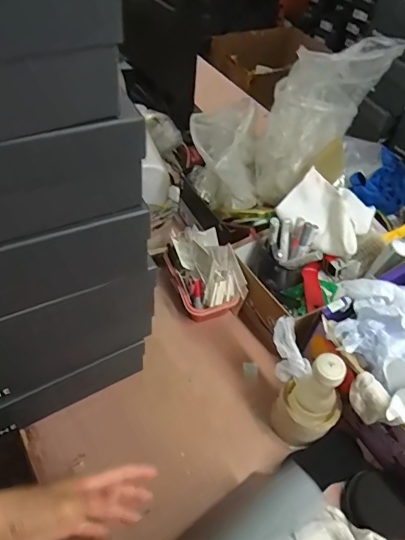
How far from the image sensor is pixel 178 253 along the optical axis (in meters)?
0.79

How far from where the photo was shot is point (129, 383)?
69.7cm

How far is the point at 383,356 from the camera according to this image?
560 mm

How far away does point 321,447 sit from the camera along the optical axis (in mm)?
689

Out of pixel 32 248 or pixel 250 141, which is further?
pixel 250 141

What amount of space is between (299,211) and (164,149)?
42.4 centimetres

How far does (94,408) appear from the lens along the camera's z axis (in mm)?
670

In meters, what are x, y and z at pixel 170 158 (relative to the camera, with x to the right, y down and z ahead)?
(-0.081, -0.283, 1.071)

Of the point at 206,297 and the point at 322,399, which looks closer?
the point at 322,399

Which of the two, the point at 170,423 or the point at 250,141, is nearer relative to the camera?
the point at 170,423

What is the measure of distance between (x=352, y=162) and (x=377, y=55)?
0.24m

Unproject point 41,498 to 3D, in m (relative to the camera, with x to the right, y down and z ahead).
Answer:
(-0.149, 0.212, 0.394)

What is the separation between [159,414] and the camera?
663mm

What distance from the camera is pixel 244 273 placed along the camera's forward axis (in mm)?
742

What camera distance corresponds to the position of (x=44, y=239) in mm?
376

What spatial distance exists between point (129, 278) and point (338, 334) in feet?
1.02

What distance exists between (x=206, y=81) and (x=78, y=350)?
71.4 cm

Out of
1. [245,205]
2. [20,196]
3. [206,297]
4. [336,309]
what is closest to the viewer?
[20,196]

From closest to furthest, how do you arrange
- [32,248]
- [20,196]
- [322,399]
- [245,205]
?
[20,196] → [32,248] → [322,399] → [245,205]

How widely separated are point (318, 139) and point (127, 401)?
56.9cm

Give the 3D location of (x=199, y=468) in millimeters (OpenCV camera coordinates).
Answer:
(-4, 288, 613)

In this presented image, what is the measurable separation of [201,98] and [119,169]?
0.74m

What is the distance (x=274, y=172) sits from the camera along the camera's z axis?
2.677 ft
